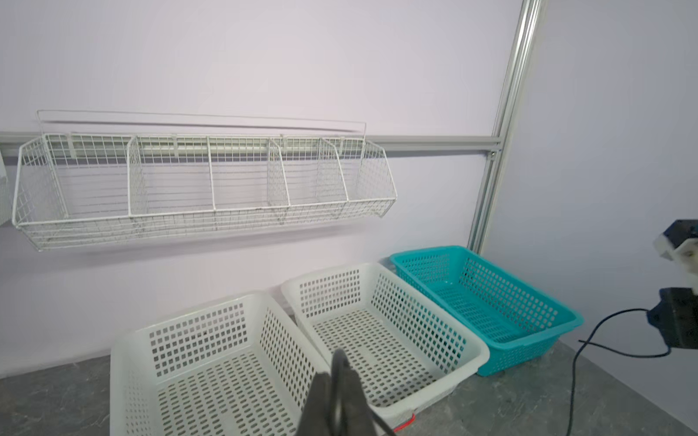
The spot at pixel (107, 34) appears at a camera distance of 42.5 centimeters.
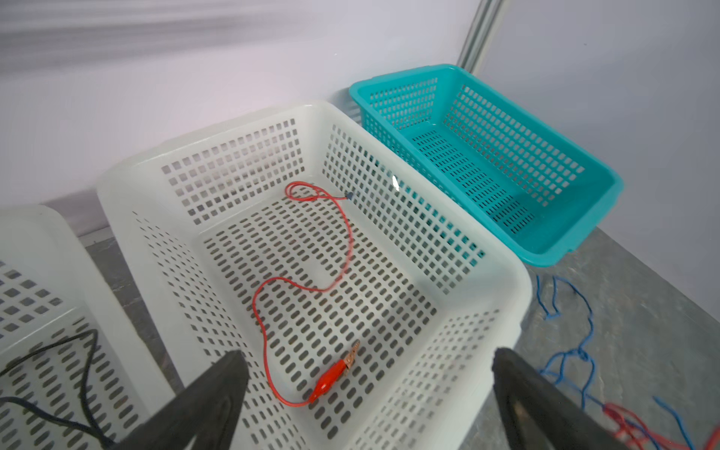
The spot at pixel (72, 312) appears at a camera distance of 25.0 centimeters.
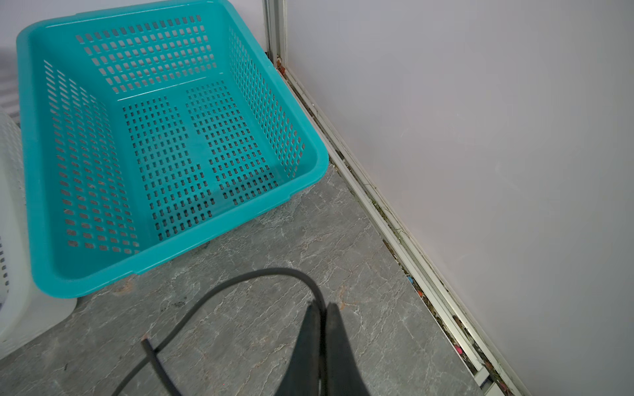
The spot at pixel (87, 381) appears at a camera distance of 22.2 centimeters.
